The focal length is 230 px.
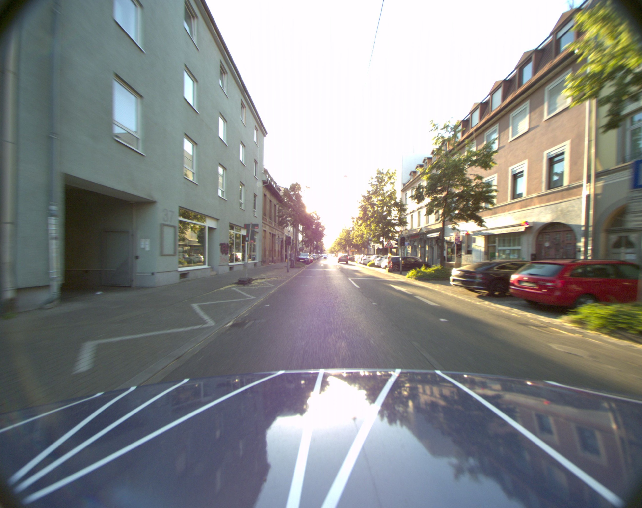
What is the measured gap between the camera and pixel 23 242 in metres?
4.70

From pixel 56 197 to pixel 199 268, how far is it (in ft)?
21.6

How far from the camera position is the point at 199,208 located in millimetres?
11183

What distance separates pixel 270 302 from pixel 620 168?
15.5 m

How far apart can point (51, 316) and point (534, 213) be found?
21102mm

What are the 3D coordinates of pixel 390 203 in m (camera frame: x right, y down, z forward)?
(8.41, -6.51, 27.60)

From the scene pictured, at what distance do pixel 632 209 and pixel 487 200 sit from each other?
10.2 meters

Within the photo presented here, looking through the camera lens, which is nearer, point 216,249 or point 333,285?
point 333,285

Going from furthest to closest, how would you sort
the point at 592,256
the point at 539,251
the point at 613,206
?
the point at 539,251 > the point at 592,256 > the point at 613,206

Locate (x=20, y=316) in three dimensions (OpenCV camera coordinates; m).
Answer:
(-6.36, 1.26, 4.75)

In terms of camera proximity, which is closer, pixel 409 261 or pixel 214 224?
pixel 214 224

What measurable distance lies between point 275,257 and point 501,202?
23.2m

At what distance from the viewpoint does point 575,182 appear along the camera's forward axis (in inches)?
447

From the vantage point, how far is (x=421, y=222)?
29835mm

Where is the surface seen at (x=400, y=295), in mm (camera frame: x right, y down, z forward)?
(3213, 1583, 9306)

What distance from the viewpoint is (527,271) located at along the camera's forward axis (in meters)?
7.08

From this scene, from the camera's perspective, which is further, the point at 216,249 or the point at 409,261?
the point at 409,261

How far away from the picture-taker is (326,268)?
82.7 ft

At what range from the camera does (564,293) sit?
5951 millimetres

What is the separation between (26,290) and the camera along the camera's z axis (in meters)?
4.75

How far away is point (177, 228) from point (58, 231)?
163 inches

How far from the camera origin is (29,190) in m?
4.76

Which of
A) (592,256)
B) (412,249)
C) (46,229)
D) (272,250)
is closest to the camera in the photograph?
(46,229)
